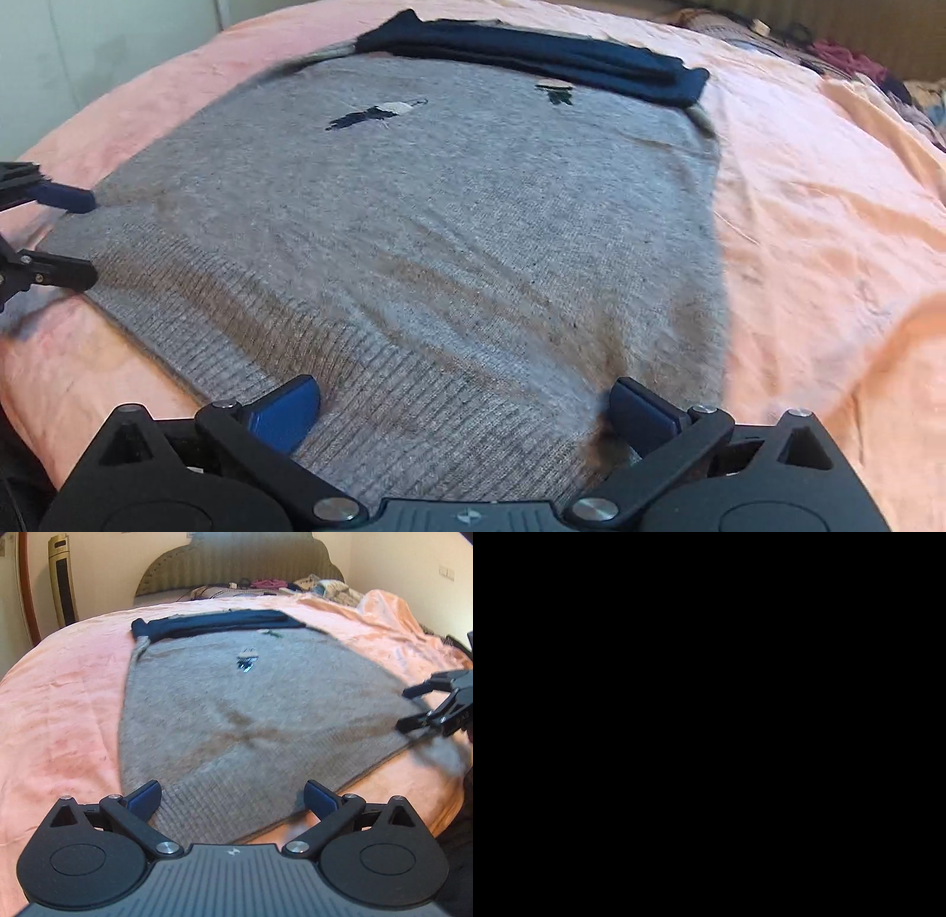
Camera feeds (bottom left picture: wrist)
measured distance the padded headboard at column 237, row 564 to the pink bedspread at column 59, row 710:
1578 mm
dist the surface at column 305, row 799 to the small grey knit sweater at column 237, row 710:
116 mm
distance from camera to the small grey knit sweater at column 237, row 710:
219 mm
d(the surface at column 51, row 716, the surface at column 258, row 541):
1740 mm
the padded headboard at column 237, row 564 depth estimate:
1263 mm
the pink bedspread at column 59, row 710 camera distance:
214 mm
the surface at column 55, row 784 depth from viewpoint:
140 mm
